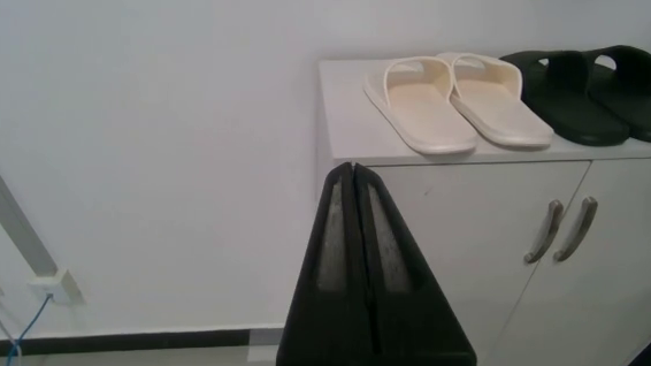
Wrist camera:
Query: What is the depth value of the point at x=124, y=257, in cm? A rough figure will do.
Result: 65
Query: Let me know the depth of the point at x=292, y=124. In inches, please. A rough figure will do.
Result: 21
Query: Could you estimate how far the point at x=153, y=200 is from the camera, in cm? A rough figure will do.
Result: 59
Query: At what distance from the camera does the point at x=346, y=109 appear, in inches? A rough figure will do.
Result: 14
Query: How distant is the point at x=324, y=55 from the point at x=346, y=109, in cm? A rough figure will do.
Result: 17
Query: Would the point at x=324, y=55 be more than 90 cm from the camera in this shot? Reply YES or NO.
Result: NO
